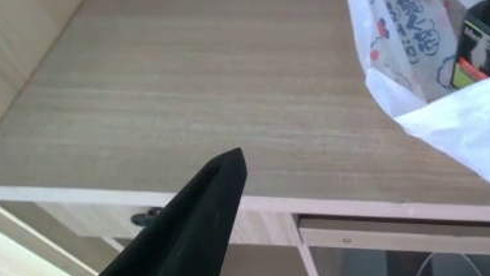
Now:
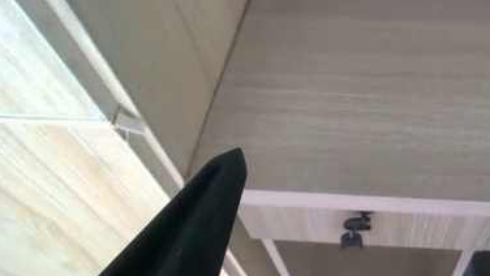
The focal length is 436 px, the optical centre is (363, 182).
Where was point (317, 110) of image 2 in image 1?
[113, 108]
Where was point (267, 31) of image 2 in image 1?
[91, 32]
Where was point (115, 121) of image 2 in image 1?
out of view
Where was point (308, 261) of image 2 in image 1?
hidden
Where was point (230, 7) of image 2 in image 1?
[45, 8]
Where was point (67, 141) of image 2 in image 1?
out of view
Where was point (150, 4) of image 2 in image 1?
out of view
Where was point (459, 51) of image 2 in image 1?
[273, 48]
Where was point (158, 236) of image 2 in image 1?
on the gripper
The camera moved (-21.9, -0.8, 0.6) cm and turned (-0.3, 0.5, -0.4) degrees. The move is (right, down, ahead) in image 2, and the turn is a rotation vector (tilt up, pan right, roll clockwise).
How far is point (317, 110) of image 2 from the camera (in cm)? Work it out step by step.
Match in image 1: (113, 108)
Lens distortion: small
Corrected for the turn = (113, 108) rotated by (0.3, -0.5, 0.4) degrees = (108, 104)
Disparity in x = 108 - 317 = -209 px
Pixels from centre = 108 - 363 = -255 px
Depth = (focal length * move right - pixels from centre * move ahead) / disparity = (436 * (-21.9) - (-255) * 0.6) / (-209) = (-9548.4 - (-153)) / (-209) = -9395.4 / (-209) = 45.0 cm
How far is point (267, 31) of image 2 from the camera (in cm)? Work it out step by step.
Match in image 1: (91, 32)
Lens distortion: small
Corrected for the turn = (91, 32) rotated by (0.3, -0.5, 0.4) degrees = (86, 27)
Disparity in x = 86 - 267 = -181 px
Pixels from centre = 86 - 363 = -277 px
Depth = (focal length * move right - pixels from centre * move ahead) / disparity = (436 * (-21.9) - (-277) * 0.6) / (-181) = (-9548.4 - (-166.2)) / (-181) = -9382.2 / (-181) = 51.8 cm
